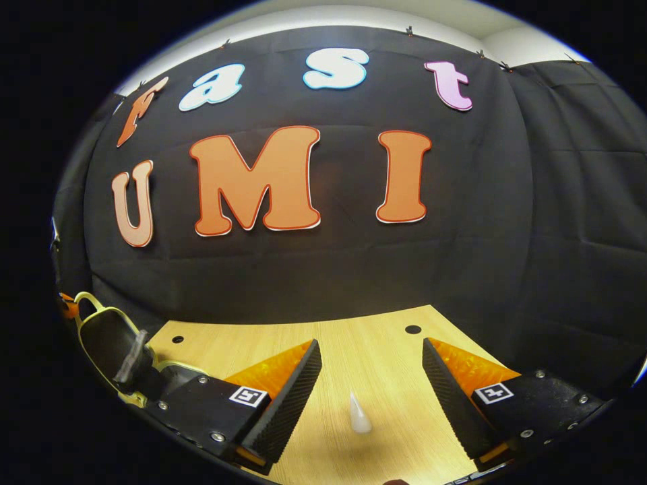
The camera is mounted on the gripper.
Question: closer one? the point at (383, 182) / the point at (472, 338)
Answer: point at (383, 182)

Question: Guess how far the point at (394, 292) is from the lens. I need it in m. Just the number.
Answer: 0.677

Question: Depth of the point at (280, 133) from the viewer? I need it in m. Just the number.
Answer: 0.484

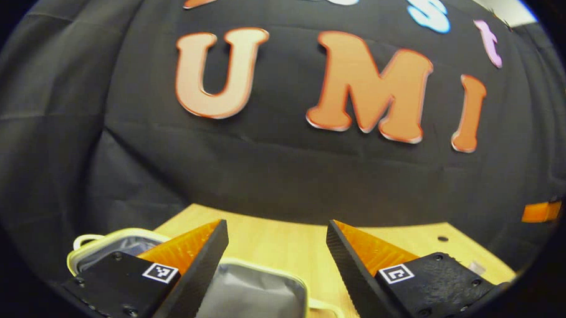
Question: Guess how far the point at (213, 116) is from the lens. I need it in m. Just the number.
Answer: 0.558

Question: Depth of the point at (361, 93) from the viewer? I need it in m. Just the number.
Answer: 0.523

